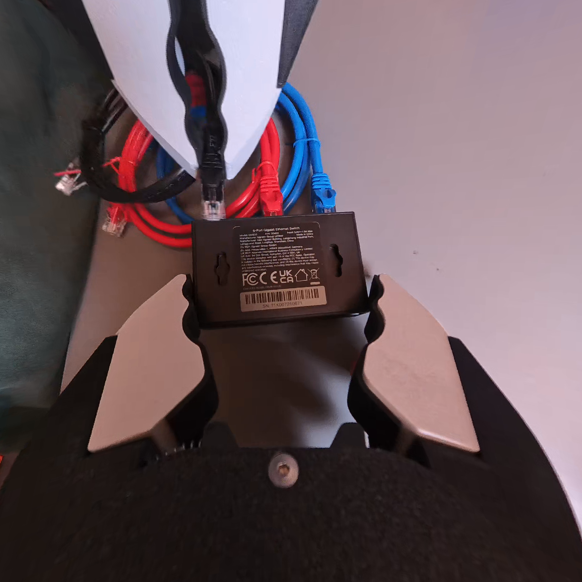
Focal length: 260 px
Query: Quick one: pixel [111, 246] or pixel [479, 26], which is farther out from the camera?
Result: pixel [111, 246]
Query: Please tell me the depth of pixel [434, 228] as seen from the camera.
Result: 14.2 centimetres
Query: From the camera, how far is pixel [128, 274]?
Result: 19.9 centimetres
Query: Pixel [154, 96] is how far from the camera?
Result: 10.2 centimetres
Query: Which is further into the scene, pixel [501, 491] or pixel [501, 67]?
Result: pixel [501, 67]
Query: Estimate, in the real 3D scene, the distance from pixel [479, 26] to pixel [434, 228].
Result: 12.0 centimetres
